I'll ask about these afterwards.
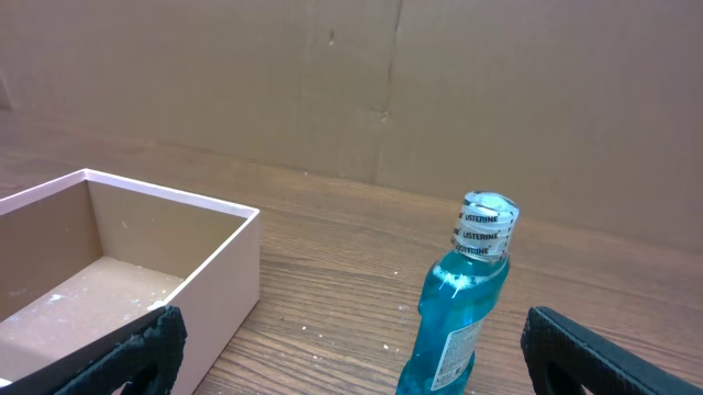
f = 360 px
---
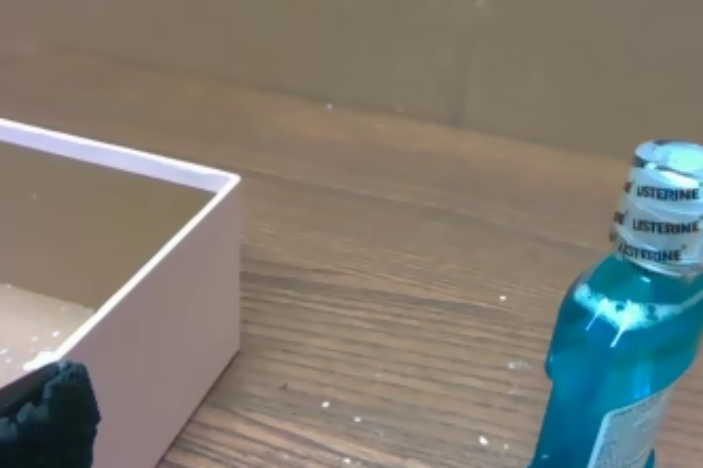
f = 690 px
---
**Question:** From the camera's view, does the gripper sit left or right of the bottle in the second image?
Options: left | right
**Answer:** left

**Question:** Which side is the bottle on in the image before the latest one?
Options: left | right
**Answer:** right

